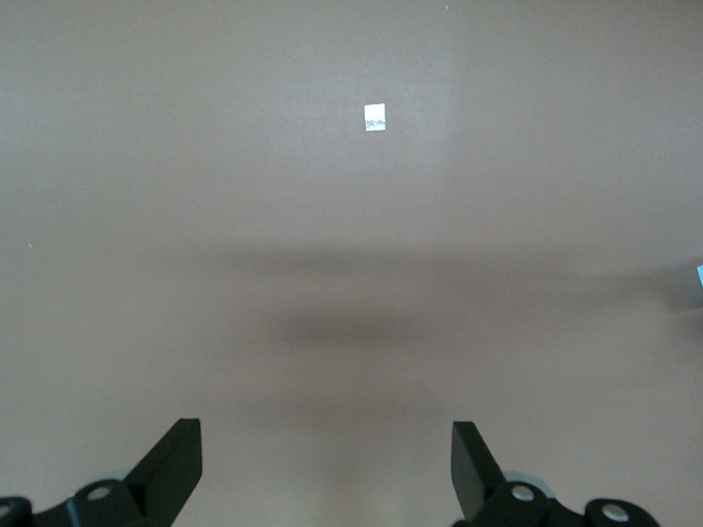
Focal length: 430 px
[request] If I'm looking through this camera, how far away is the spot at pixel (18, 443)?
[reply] About 624 millimetres.
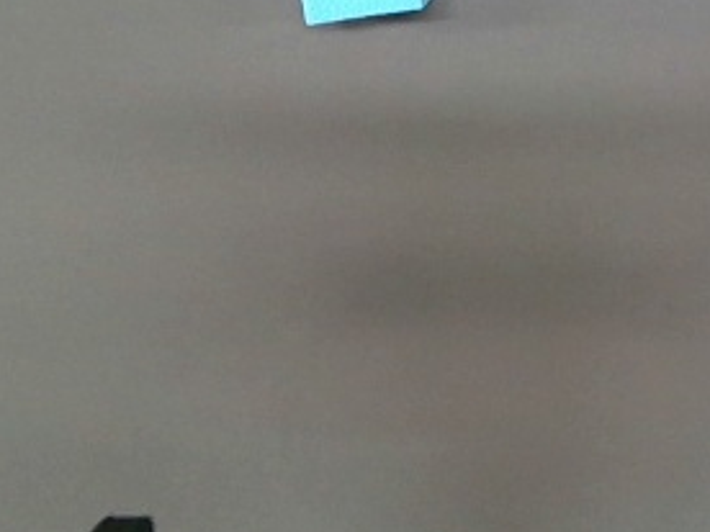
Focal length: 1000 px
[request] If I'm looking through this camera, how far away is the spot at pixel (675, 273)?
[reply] About 577 millimetres.
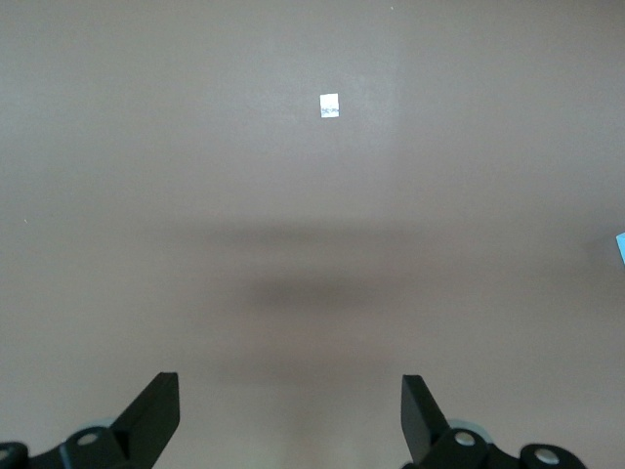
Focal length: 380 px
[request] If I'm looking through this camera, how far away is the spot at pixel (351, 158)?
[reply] About 529 millimetres.
